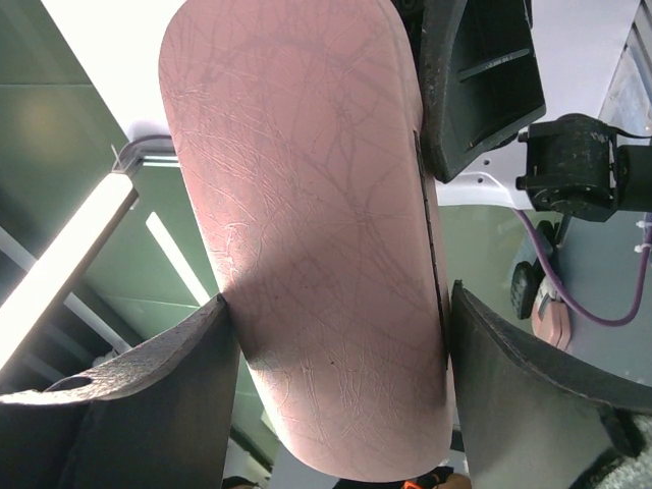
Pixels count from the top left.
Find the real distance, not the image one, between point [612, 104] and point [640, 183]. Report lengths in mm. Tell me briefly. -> 326 millimetres
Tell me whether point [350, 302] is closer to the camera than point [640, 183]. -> Yes.
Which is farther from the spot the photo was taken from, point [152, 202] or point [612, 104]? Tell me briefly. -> Looks like point [152, 202].
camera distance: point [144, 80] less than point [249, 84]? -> No.
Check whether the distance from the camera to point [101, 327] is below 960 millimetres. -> No.
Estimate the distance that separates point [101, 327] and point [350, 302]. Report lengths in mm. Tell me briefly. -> Roughly 2540 millimetres in a straight line.
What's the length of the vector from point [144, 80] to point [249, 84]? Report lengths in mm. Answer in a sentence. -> My estimate is 831 millimetres.
